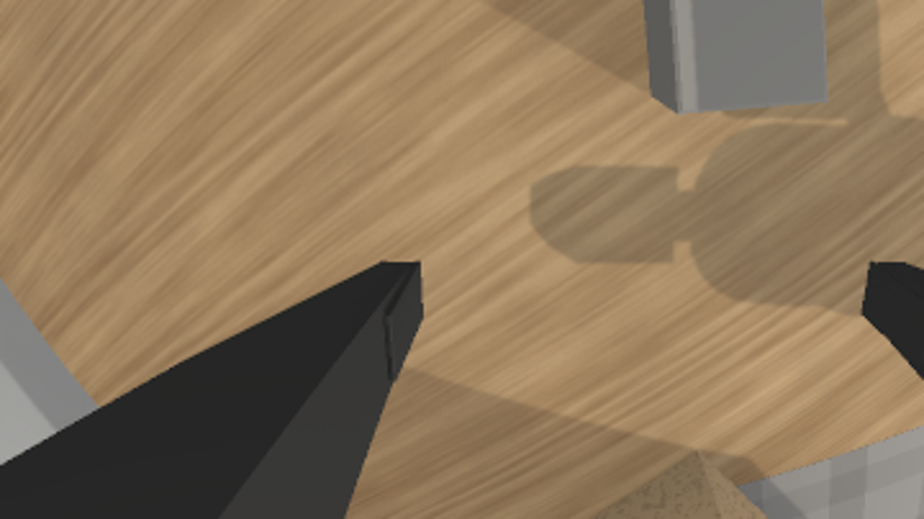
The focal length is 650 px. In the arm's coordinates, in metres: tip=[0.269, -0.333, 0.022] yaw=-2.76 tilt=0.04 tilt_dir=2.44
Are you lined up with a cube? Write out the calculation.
Cube: pixel (735, 26)
Going straight down, the gripper lands at: (610, 188)
Error right in the image ≈ 0.025 m
Error up in the image ≈ 0.054 m
Image right, in the arm's axes = (cos(yaw), sin(yaw)) = (cos(-2.76), sin(-2.76)) = (-0.928, -0.372)
Image up, in the arm's axes = (-sin(yaw), cos(yaw)) = (0.372, -0.928)
Move = error right × image right + error up × image up = 0.025 × (-0.928, -0.372) + 0.054 × (0.372, -0.928) = (-0.003, -0.059) m
Target = tip + move = (0.269, -0.333) + (-0.003, -0.059) = (0.266, -0.392) m
Length of the move = √((-0.003)² + (-0.059)²) = 0.059 m
Lined up (within 0.02 m)? 0.059 ≥ 0.02, so no
